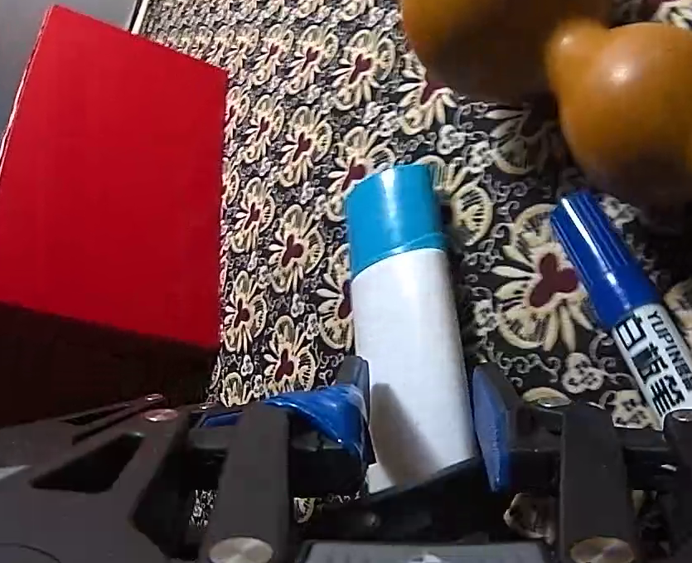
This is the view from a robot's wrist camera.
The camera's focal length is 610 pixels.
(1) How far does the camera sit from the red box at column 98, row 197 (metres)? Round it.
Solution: approximately 0.30 metres
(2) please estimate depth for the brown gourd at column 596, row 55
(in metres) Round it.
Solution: approximately 0.11 metres
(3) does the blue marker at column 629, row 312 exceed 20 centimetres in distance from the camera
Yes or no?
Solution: no
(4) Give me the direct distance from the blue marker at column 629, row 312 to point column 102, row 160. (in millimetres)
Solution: approximately 273 millimetres
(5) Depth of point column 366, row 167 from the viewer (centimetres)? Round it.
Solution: approximately 23 centimetres
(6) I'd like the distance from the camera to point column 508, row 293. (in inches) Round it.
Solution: approximately 6 inches
